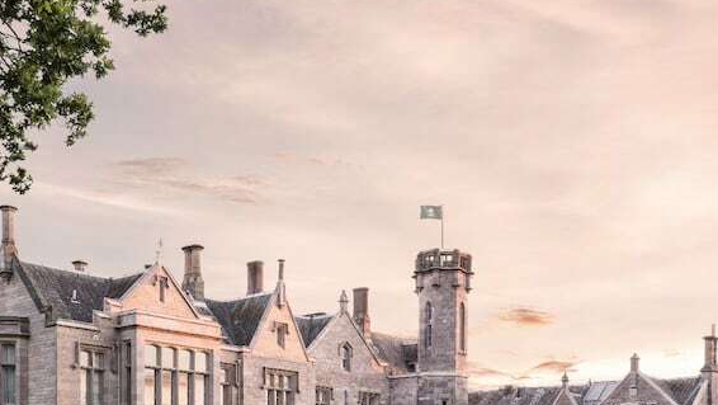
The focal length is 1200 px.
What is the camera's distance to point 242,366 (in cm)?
4843

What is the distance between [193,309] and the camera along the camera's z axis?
46.5 meters

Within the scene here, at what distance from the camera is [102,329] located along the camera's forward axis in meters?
43.3

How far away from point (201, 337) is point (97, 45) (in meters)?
33.2

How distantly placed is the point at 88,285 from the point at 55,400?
5.30 meters

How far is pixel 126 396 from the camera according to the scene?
142ft

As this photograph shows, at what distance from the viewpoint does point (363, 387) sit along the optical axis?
56175 mm

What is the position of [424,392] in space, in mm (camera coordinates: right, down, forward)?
(3164, 9191, 57395)

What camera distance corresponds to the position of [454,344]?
57.1 m

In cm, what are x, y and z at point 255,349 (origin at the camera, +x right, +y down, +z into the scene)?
(-424, 607, 4936)

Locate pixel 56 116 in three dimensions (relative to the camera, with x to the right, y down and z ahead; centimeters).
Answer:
(-352, -100, 1418)

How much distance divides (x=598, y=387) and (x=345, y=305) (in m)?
15.1

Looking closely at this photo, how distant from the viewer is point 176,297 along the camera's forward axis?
45.8 metres

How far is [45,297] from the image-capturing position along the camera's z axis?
42.7 metres

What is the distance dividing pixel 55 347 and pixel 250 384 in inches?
380

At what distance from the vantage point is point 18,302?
42997 mm

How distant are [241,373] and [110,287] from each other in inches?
255
